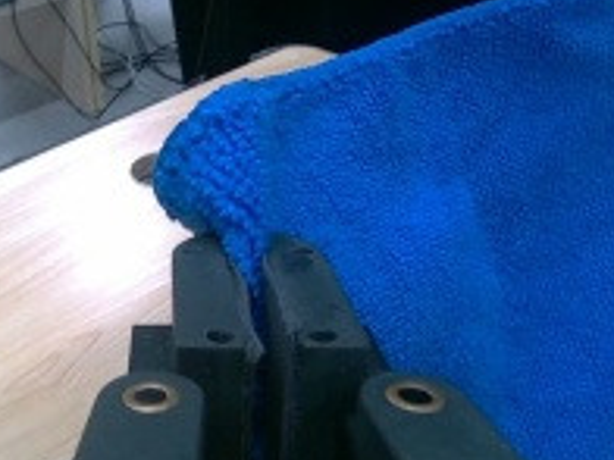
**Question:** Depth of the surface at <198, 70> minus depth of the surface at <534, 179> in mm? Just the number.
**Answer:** 1623

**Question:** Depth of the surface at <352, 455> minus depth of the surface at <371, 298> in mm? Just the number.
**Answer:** -61

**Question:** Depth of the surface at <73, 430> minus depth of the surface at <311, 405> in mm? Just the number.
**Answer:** 229

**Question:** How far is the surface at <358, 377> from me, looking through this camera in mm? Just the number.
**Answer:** 79

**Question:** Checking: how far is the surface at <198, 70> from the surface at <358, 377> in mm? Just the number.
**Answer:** 1802

